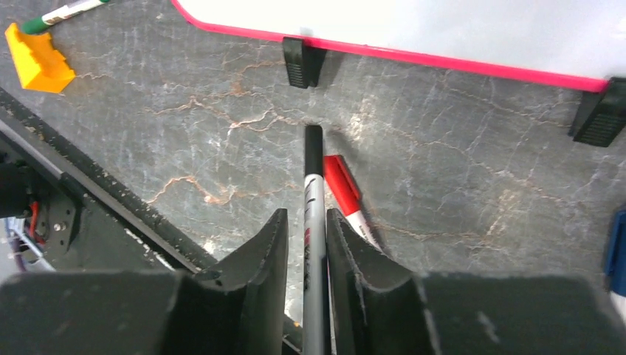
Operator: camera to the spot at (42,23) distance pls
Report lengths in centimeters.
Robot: 33.4 cm
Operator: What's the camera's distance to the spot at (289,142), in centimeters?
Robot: 22.7 cm
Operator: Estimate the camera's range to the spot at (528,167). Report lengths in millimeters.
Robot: 166 mm
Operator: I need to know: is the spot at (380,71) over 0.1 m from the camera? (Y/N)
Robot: Y
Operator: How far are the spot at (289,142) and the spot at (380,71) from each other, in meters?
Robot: 0.077 m
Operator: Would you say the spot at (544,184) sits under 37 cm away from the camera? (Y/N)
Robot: Y
